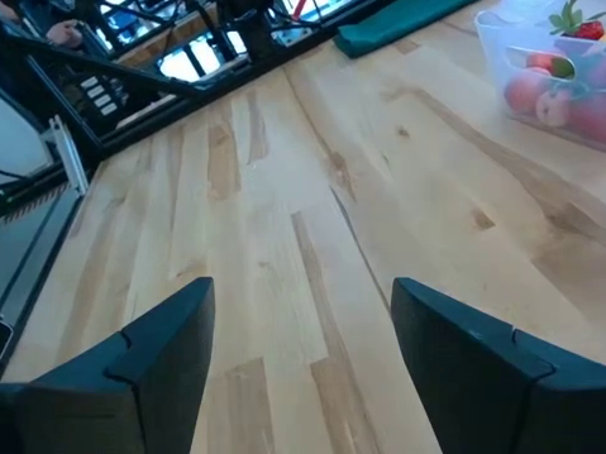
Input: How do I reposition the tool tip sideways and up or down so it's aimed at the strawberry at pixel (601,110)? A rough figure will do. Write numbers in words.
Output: right: twenty-one centimetres / up: three centimetres
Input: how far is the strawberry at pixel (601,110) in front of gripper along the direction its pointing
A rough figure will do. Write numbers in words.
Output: nineteen centimetres
